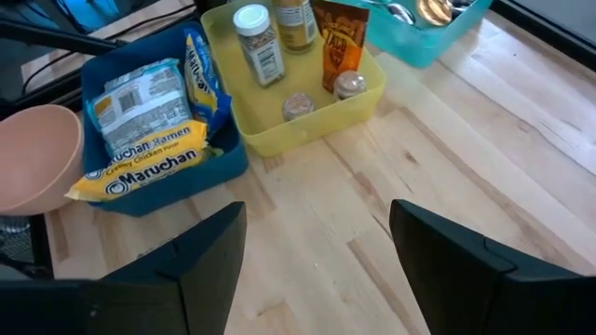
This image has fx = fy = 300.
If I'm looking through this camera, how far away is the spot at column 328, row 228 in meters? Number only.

0.348

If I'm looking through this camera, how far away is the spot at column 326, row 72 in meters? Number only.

0.419

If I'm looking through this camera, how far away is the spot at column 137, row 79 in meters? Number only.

0.384

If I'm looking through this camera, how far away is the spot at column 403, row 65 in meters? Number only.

0.447

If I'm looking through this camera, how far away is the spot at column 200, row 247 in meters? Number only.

0.071

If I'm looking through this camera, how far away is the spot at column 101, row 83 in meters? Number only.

0.453

